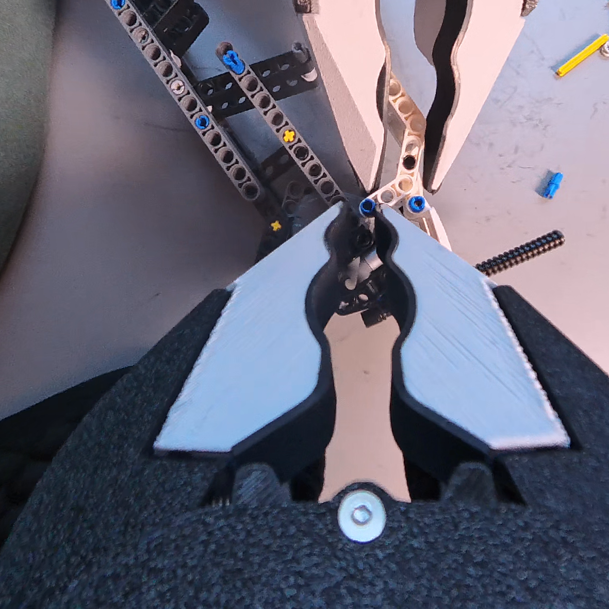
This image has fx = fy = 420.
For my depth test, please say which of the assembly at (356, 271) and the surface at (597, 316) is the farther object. surface at (597, 316)
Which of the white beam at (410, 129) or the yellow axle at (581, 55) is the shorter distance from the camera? white beam
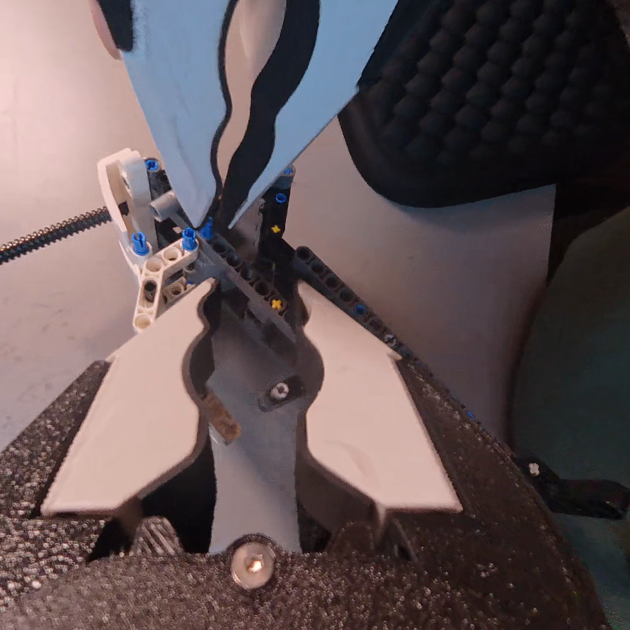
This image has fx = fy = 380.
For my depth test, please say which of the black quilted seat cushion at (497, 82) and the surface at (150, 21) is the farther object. black quilted seat cushion at (497, 82)
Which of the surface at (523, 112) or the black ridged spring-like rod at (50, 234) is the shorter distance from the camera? black ridged spring-like rod at (50, 234)
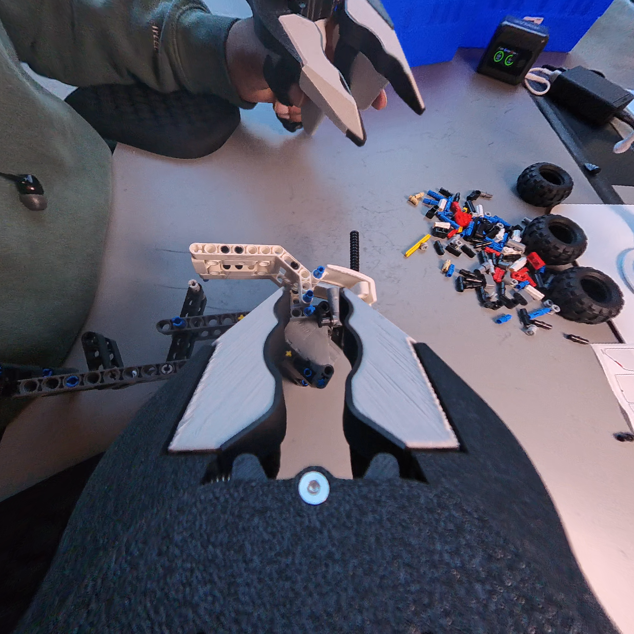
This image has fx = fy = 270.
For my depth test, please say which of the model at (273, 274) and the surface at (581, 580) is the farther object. model at (273, 274)
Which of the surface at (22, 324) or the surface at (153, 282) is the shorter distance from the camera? surface at (22, 324)
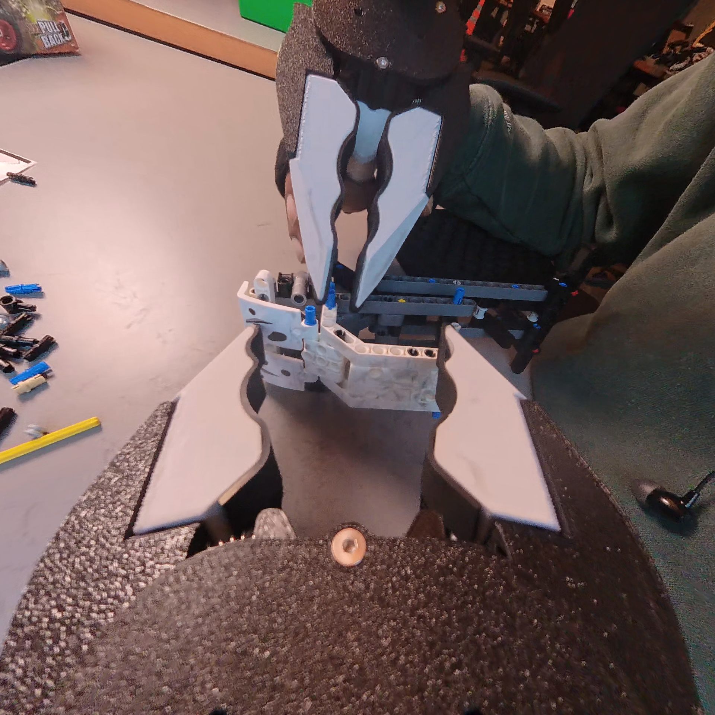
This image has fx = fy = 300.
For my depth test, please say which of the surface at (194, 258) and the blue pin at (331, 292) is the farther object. surface at (194, 258)
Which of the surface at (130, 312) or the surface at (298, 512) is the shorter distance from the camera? surface at (298, 512)
